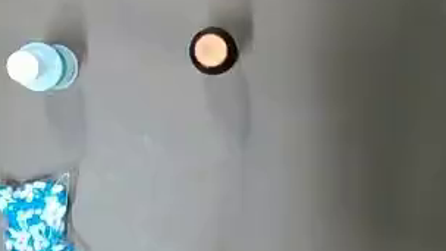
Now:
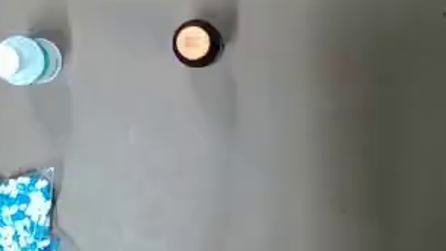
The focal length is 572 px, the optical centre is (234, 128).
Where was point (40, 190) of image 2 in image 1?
[55, 195]
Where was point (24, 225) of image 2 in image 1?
[39, 229]
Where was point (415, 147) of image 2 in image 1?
[427, 155]
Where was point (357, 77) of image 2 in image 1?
[370, 85]
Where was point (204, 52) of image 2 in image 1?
[222, 60]
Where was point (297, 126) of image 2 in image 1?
[310, 134]
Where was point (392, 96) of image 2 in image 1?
[404, 104]
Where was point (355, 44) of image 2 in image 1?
[368, 53]
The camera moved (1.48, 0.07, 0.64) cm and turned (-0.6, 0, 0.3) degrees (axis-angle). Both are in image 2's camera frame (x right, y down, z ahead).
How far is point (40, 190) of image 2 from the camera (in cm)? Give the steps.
Match in image 1: (55, 195)
Lens distortion: small
With the camera's turn undone = (55, 195) rotated by (0.6, 0, -0.3) degrees = (56, 190)
Parallax in x = 56 − 40 = 16 px
Pixels from centre = 56 − 234 = -178 px
Depth = (focal length × move right − pixels from centre × move ahead) / parallax = (572 × 1.48 − (-178) × 0.64) / 16 = (846.56 − (-113.92)) / 16 = 960.48 / 16 = 60.0 cm
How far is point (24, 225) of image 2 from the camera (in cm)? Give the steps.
Match in image 1: (39, 229)
Lens distortion: small
With the camera's turn undone = (39, 229) rotated by (0.6, 0, -0.3) degrees = (40, 224)
Parallax in x = 40 − 24 = 16 px
Pixels from centre = 40 − 234 = -194 px
Depth = (focal length × move right − pixels from centre × move ahead) / parallax = (572 × 1.48 − (-194) × 0.64) / 16 = (846.56 − (-124.16)) / 16 = 970.72 / 16 = 60.7 cm
